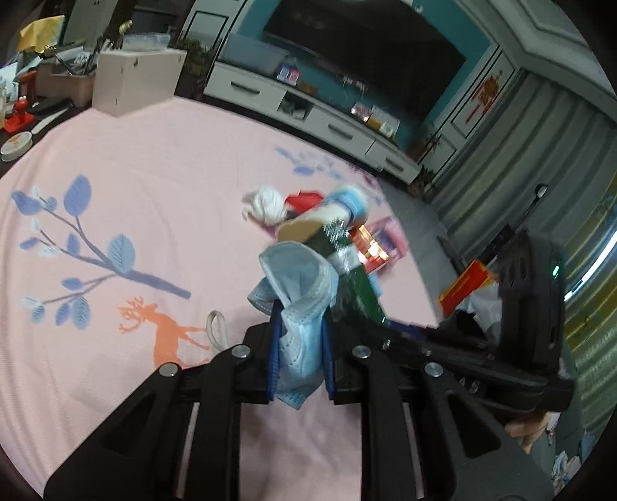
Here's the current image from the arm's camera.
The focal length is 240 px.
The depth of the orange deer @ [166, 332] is 146 millimetres.
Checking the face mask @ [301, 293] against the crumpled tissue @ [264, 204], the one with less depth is the face mask.
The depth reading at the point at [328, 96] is 1726 millimetres.
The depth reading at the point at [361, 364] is 70 millimetres.
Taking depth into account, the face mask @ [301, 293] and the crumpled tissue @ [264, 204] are 168 millimetres apart.
